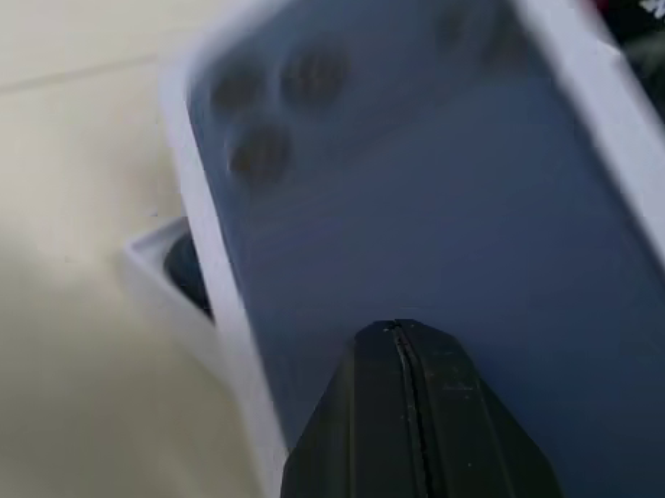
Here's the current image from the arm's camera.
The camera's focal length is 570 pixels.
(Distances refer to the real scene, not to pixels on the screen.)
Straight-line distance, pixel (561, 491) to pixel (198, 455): 11 centimetres.
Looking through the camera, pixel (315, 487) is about 6 centimetres away.
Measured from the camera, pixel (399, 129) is 11 centimetres away.
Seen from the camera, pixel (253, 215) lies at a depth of 12 centimetres.
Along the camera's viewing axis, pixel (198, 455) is 15 centimetres out.
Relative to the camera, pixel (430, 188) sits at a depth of 10 centimetres.
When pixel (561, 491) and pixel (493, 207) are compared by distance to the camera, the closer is pixel (561, 491).
